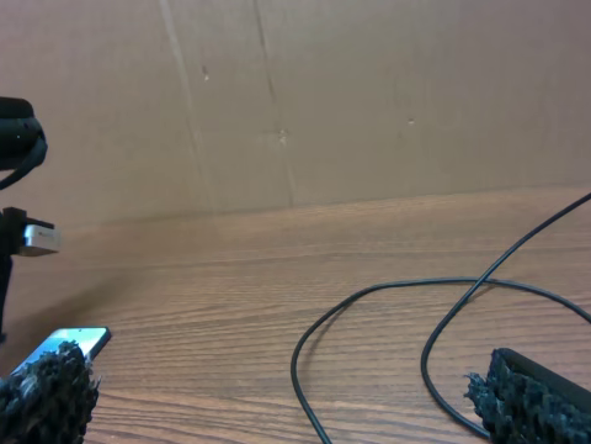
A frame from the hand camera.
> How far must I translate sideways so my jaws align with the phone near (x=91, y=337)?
left by 22 centimeters
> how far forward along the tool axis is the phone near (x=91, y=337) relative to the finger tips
26 centimeters
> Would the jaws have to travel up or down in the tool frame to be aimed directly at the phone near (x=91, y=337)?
down
